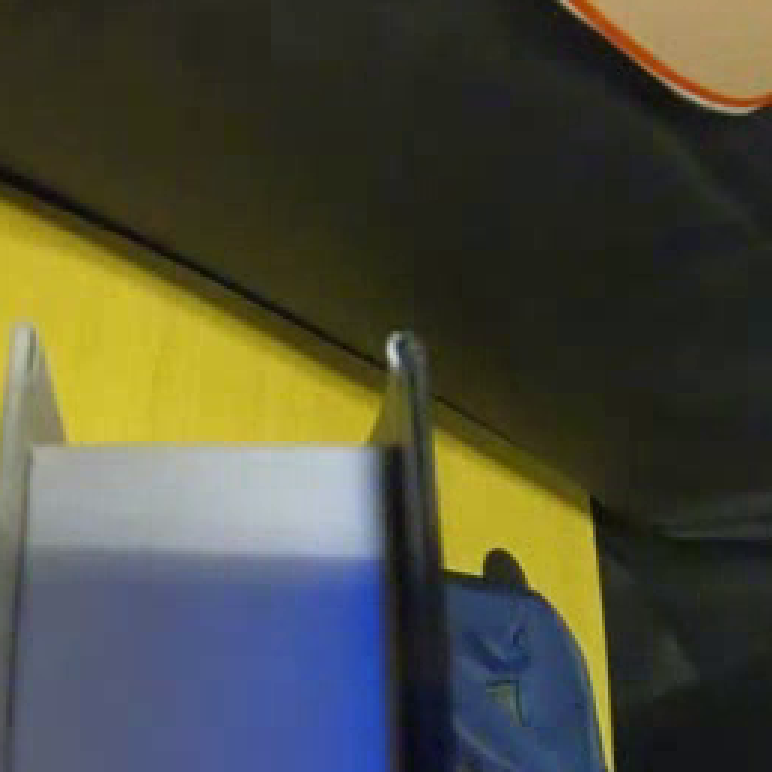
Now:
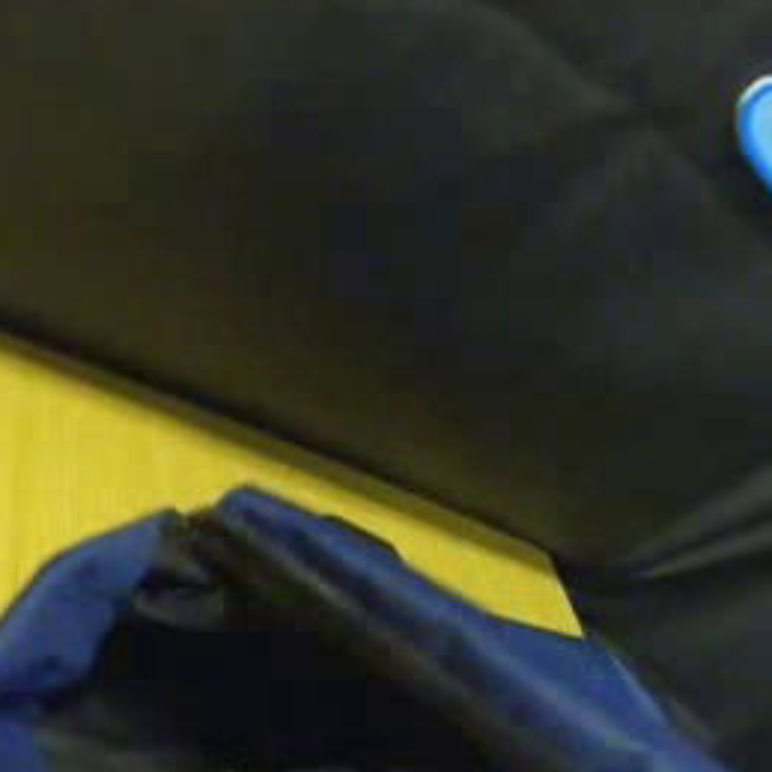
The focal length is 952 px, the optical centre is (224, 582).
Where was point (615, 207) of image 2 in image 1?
[717, 286]
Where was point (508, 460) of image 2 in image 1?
[564, 438]
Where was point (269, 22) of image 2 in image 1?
[442, 97]
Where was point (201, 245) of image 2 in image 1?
[333, 248]
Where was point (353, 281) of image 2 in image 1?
[463, 296]
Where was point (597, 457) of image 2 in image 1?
[645, 451]
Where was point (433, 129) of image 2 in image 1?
[569, 201]
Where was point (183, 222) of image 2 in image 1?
[321, 229]
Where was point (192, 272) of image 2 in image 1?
[320, 264]
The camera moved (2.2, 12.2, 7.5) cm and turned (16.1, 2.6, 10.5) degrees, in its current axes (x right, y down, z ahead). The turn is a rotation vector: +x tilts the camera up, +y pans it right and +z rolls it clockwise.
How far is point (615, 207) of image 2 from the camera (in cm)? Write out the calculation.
In image 1: (717, 286)
Lens distortion: too large to triangulate
Estimated depth ≈ 42.0 cm
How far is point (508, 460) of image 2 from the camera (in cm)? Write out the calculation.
In image 1: (564, 438)
Lens distortion: too large to triangulate
Estimated depth ≈ 61.4 cm
